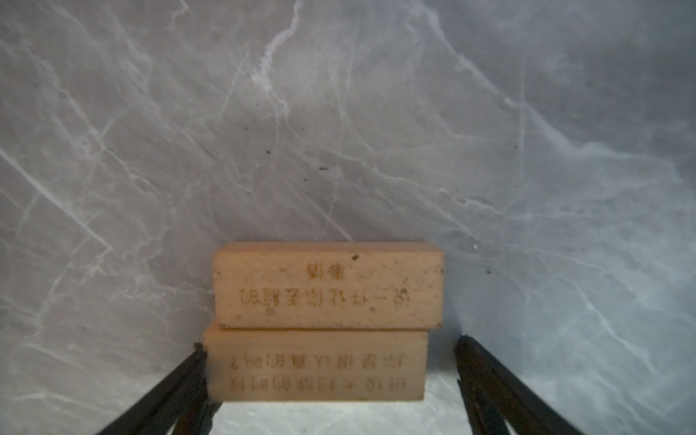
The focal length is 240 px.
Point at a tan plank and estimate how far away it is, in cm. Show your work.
Location: (313, 286)
Edge pixels: (213, 285), (443, 286)
Apparent size = √((443 − 213)² + (286 − 285)²) = 230 px
True size ≈ 7.4 cm
Depth = focal length × true size ÷ apparent size = 240 × 7.4 ÷ 230 = 7.7 cm
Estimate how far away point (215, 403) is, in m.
0.09
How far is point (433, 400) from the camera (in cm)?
10.0
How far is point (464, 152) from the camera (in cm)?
8.8
